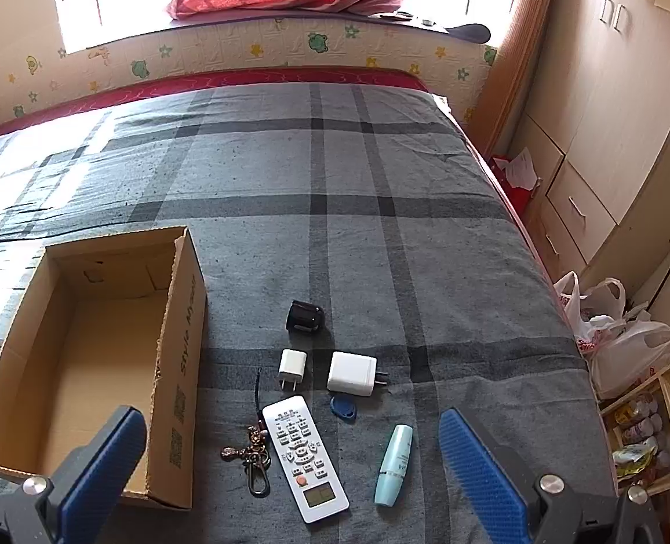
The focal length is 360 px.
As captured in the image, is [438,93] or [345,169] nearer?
[345,169]

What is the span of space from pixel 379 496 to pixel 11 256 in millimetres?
753

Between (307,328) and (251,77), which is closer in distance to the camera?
(307,328)

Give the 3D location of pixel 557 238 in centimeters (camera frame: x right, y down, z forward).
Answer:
(84.0, -14.4, 115.4)

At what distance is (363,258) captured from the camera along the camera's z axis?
519 millimetres

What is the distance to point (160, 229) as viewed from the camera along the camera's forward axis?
0.375m

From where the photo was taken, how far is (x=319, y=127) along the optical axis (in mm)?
778

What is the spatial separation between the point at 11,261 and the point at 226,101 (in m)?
0.650

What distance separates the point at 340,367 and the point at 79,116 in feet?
3.586

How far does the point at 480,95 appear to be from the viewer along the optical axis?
4.279 ft

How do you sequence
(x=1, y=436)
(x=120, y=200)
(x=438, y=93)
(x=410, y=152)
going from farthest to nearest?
(x=438, y=93) > (x=410, y=152) > (x=120, y=200) > (x=1, y=436)

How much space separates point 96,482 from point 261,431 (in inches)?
11.90

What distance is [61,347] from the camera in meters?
0.372

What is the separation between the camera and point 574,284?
36.60 inches

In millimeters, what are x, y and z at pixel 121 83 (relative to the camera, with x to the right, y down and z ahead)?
(-835, -802, 1123)

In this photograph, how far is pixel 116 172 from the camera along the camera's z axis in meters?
0.651

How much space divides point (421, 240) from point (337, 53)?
100.7 centimetres

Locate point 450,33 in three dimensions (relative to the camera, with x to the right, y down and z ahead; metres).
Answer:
(0.467, -0.923, 1.102)

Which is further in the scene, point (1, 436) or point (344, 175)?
point (344, 175)

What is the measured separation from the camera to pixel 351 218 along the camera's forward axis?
0.579 metres

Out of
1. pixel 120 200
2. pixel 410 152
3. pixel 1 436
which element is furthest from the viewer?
pixel 410 152

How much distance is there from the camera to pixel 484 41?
3.606ft

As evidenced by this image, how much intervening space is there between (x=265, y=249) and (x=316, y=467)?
31.7cm
